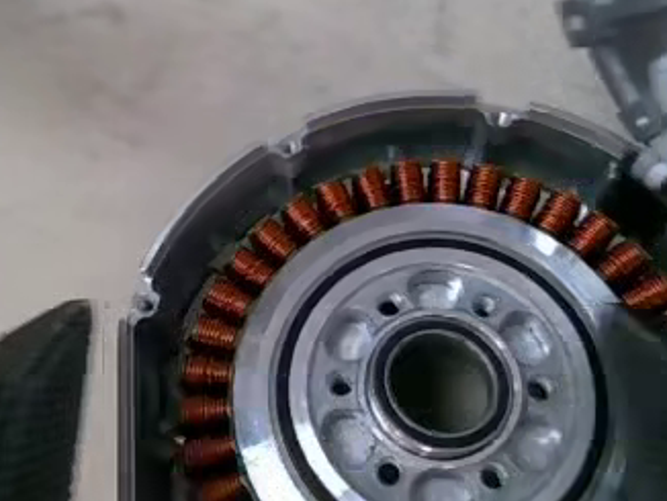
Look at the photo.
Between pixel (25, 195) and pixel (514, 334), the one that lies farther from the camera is pixel (25, 195).
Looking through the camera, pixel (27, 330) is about 0.092 metres away.
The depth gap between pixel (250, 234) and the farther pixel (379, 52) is 0.034 metres.
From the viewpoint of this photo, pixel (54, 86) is 0.162 metres away.
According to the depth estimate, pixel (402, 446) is 0.113 metres from the camera.
